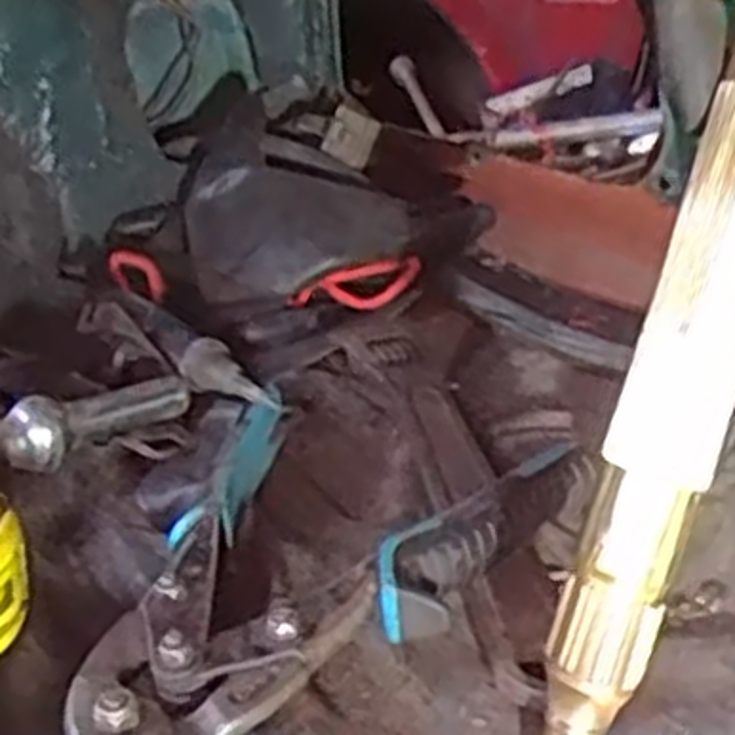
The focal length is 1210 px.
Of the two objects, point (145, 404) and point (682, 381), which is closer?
point (682, 381)

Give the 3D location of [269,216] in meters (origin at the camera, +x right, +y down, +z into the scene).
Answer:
(-0.049, -0.076, 0.596)

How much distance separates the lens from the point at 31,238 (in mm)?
602

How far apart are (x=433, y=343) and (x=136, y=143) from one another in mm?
217

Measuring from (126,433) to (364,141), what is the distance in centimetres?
27.1

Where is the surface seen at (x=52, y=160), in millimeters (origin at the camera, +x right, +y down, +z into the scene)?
(-164, -107, 618)

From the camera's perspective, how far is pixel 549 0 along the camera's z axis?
177.2cm

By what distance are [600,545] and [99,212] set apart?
0.403 meters

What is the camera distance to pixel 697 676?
0.367m

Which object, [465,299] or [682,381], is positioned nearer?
[682,381]

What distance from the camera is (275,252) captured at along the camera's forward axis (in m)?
0.577

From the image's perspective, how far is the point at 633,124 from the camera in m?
1.577

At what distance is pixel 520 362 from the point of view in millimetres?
569

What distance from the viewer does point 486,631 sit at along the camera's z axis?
36.7 centimetres

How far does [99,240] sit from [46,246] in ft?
0.118

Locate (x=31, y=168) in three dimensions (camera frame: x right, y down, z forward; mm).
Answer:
(-173, -102, 612)

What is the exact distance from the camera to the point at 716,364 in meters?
0.306

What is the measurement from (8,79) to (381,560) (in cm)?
36.0

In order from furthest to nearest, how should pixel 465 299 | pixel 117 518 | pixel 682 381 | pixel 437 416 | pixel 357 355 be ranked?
pixel 465 299, pixel 357 355, pixel 437 416, pixel 117 518, pixel 682 381

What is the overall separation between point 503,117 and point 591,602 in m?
1.481

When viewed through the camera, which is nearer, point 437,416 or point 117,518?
point 117,518

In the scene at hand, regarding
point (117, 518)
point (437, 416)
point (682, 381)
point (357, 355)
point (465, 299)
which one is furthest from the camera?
point (465, 299)

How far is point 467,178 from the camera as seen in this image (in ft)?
2.296
